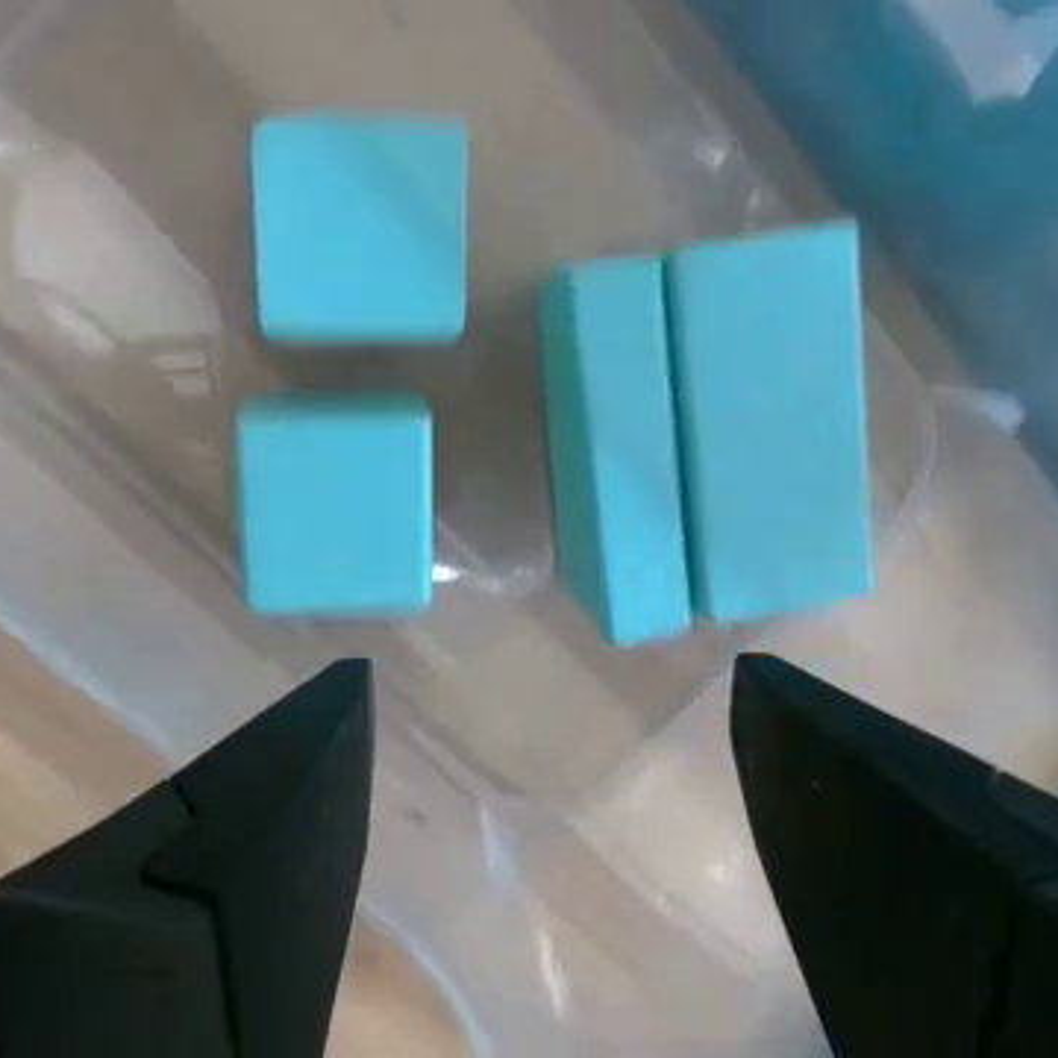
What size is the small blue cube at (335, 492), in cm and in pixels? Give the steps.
Real span: about 3.4 cm
Edges: (335, 398), (335, 615)
Span in the image = 615 - 398 = 217 px
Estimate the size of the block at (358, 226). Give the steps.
Real span: about 3.1 cm
Edges: (358, 116), (358, 342)
Span in the image = 342 - 116 = 226 px
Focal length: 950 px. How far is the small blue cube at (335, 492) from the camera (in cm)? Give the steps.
Depth = focal length * real span / span in the image = 950 * 3.4 / 217 = 14.9 cm
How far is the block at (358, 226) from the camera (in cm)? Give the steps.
Depth = focal length * real span / span in the image = 950 * 3.1 / 226 = 13.0 cm
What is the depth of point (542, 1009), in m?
0.226
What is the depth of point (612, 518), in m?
0.153
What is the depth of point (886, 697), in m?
0.211
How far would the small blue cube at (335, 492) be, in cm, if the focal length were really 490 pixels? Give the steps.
Depth = focal length * real span / span in the image = 490 * 3.4 / 217 = 7.7 cm
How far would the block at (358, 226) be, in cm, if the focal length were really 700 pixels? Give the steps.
Depth = focal length * real span / span in the image = 700 * 3.1 / 226 = 9.6 cm
